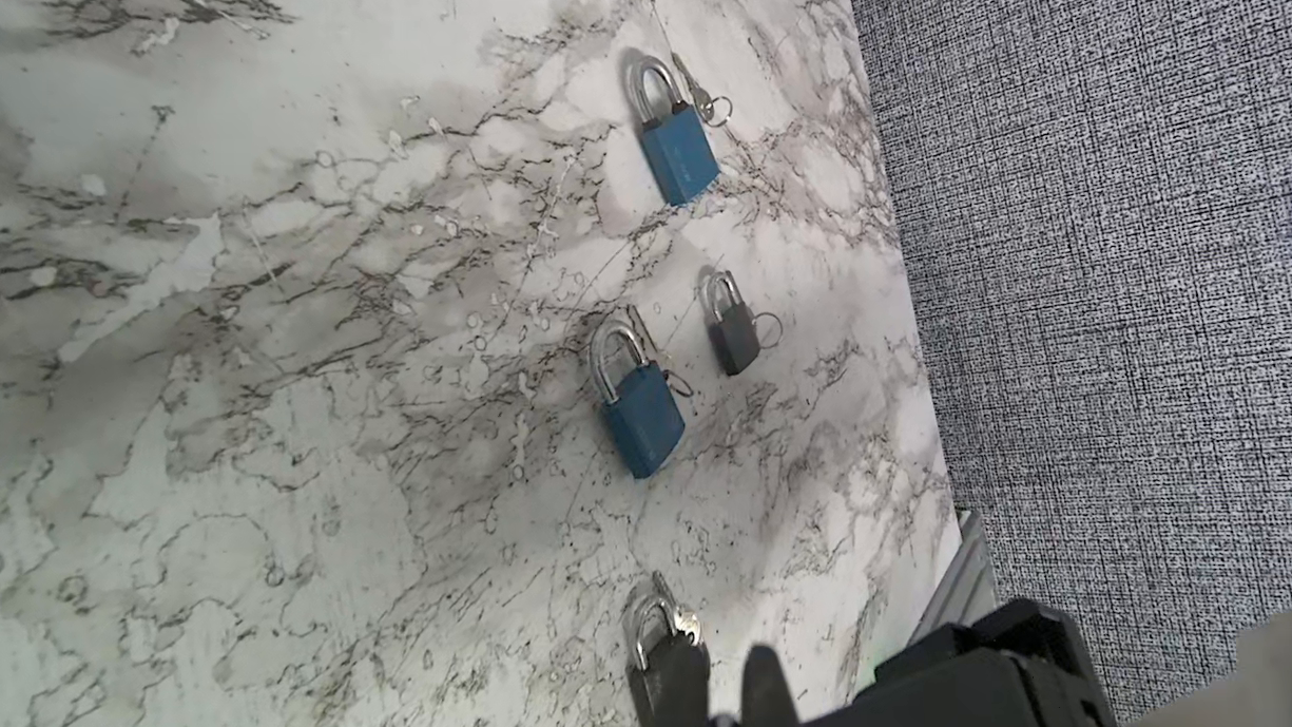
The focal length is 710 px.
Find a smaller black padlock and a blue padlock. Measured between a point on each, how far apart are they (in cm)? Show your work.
Smaller black padlock: pixel (733, 326), depth ≈ 39.2 cm
Blue padlock: pixel (670, 123), depth ≈ 36.3 cm
Difference in the image plane ≈ 10.4 cm
Depth difference = 39.2 - 36.3 = 2.9 cm
Distance = sqrt(difference in the image plane^2 + depth difference^2) = sqrt(10.4^2 + 2.9^2) = 10.8 cm
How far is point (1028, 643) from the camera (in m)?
0.157
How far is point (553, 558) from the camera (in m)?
0.271
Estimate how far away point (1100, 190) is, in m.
0.657
